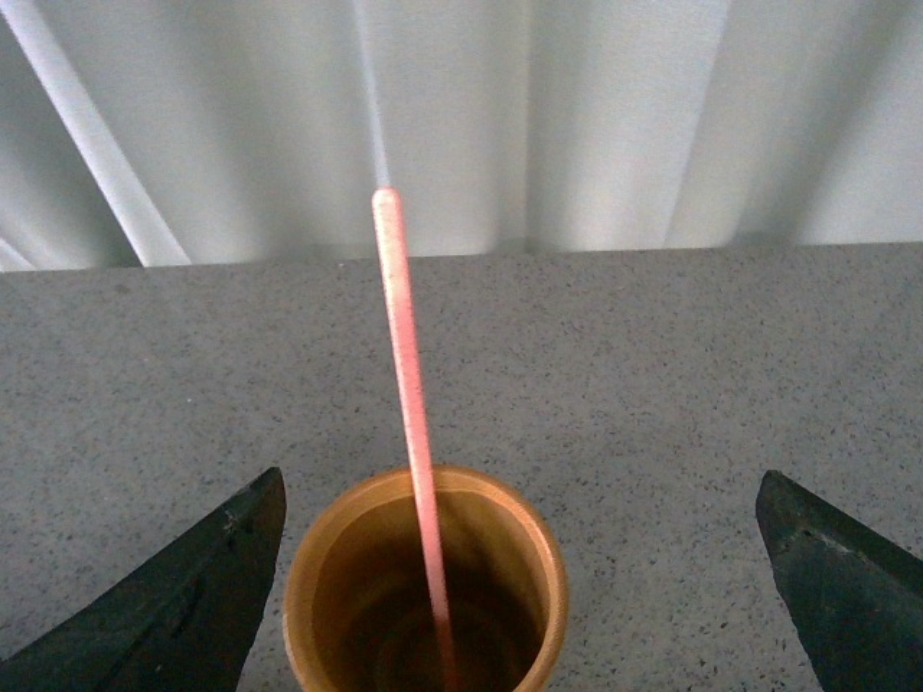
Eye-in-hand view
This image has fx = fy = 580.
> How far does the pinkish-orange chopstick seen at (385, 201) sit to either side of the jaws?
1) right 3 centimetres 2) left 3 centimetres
2
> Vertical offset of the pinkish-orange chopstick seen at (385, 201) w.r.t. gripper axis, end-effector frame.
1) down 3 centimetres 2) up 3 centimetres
2
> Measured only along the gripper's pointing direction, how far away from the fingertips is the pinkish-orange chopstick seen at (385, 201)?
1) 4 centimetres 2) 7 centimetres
2
